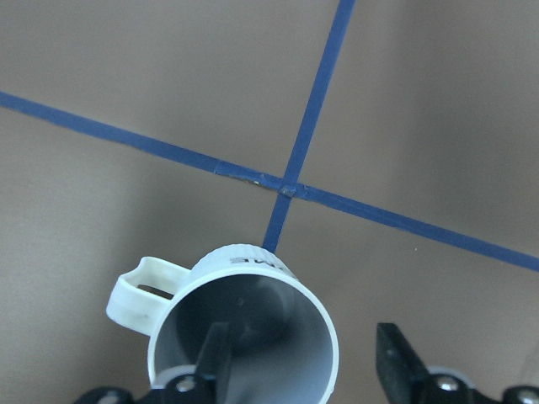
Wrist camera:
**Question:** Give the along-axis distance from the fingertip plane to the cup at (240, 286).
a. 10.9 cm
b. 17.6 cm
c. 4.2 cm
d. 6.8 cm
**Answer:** a

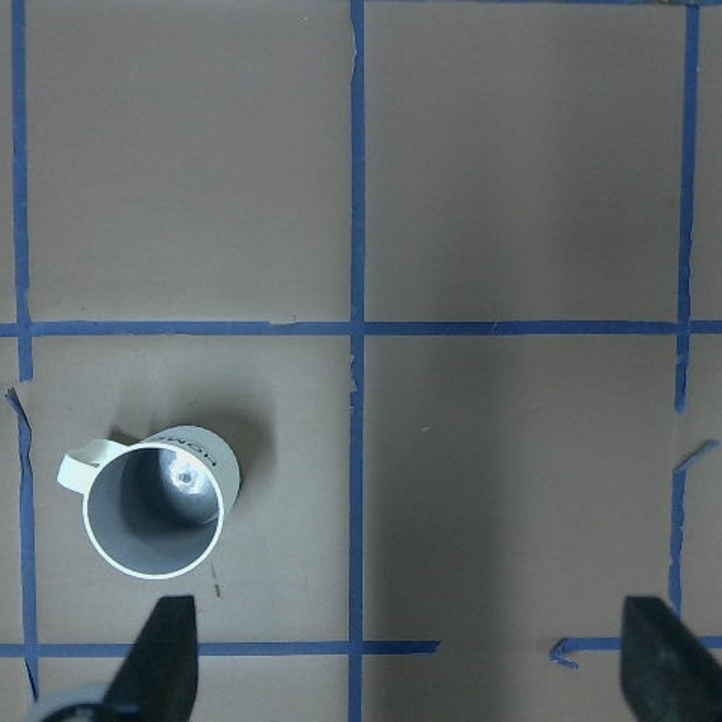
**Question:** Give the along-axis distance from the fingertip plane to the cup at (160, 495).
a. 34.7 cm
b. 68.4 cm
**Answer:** a

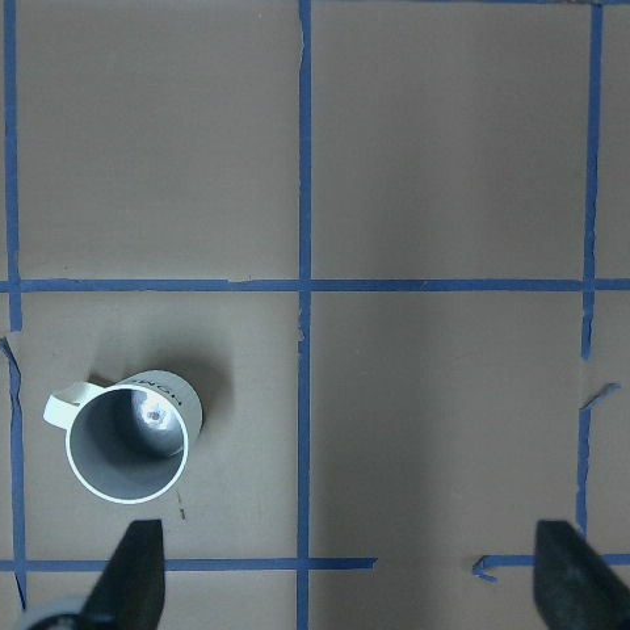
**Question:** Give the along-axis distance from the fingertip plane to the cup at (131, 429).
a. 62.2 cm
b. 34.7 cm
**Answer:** b

